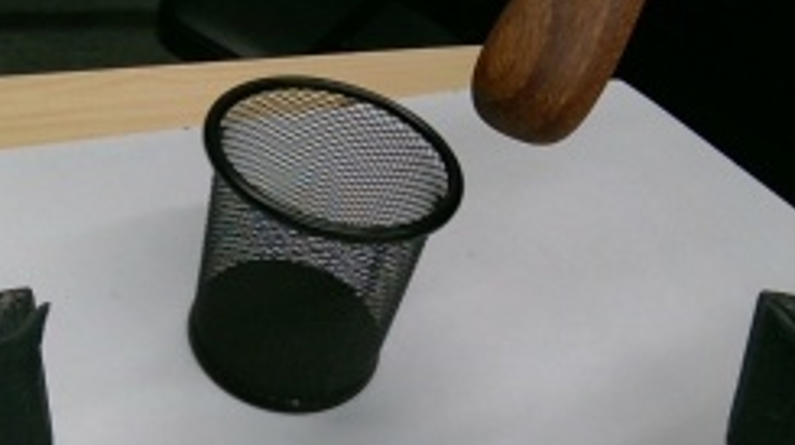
Prompt: To get the brush handle at [566, 24] over to the cup at [335, 190], would it have to go right or left in the image?
Response: Left

Prompt: Based on the image, is the cup at [335, 190] more than 1.6 in across?
Response: Yes

Prompt: To place the cup at [335, 190] at the brush handle at [566, 24], would a person move it down or up in the picture?
Response: Up

Prompt: Tell me whether the cup at [335, 190] has to head closer to the camera or farther from the camera to reach the brush handle at [566, 24].
Response: Closer

